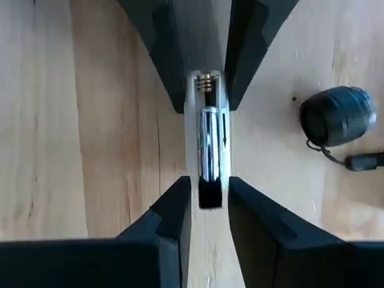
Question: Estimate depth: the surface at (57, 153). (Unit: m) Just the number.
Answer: 0.12

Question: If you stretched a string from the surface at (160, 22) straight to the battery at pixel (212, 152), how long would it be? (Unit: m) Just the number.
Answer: 0.05

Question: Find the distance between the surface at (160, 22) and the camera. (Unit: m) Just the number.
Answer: 0.09

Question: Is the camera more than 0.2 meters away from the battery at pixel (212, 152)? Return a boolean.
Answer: false

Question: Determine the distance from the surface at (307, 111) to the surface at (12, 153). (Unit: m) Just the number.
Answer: 0.14

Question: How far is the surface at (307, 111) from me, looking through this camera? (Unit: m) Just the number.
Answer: 0.13

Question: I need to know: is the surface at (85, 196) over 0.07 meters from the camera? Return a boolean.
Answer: true

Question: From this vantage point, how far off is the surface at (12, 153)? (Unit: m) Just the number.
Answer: 0.12

